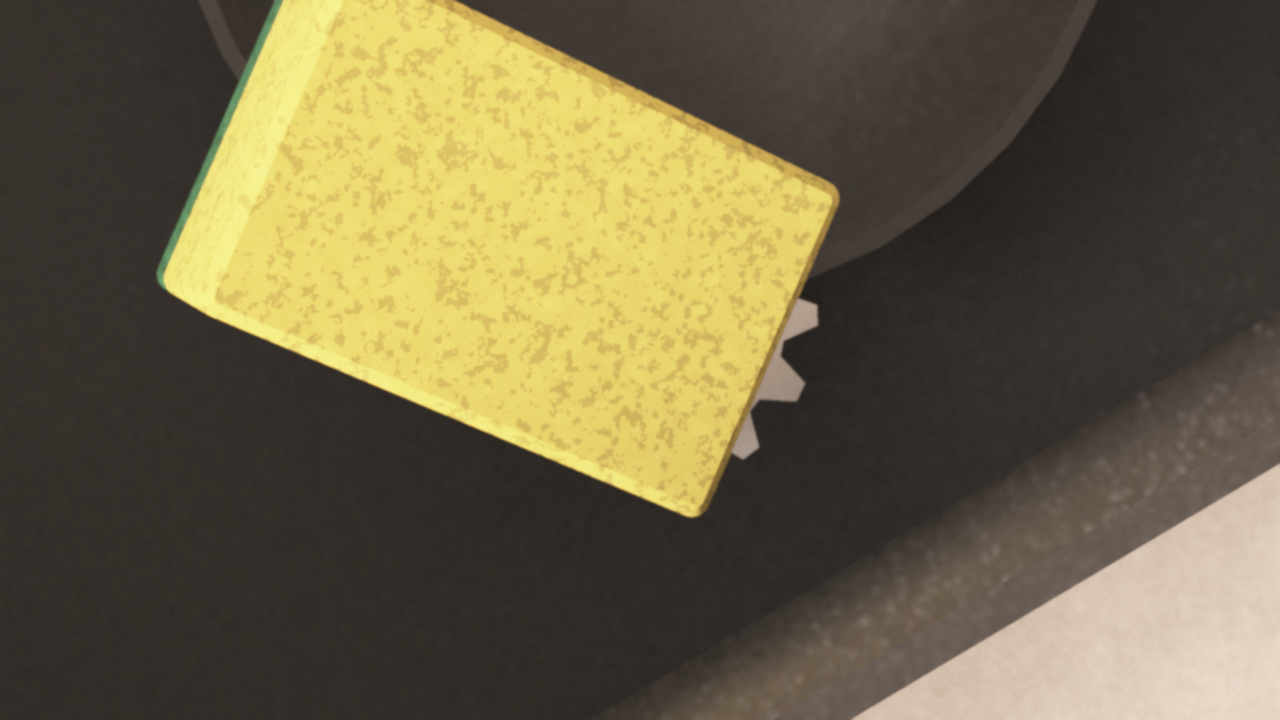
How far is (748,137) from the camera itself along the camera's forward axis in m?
0.521

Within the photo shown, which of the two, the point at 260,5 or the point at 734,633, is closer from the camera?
the point at 260,5

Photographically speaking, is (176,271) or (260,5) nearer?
(176,271)

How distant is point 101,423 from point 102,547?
0.025 m

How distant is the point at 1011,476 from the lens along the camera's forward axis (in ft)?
1.687

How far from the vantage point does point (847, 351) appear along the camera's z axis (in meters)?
0.531

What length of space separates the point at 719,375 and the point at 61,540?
175mm

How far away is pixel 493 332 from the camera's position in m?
0.403

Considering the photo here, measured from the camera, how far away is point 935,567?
43.2 cm

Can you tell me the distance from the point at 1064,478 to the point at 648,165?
9.8 cm

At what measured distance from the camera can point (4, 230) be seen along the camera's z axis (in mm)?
532

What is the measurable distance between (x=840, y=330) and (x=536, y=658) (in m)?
0.090

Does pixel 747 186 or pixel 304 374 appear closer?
pixel 747 186

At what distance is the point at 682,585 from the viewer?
1.736 ft

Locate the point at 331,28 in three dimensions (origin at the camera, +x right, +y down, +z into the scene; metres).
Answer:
(-0.046, -0.049, 0.388)

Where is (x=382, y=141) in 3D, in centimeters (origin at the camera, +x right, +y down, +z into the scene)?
(-3.9, -3.3, 39.3)

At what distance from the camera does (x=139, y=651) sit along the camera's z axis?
1.734ft

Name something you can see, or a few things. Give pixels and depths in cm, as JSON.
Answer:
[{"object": "sponge", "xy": [501, 238], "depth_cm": 40.1}]
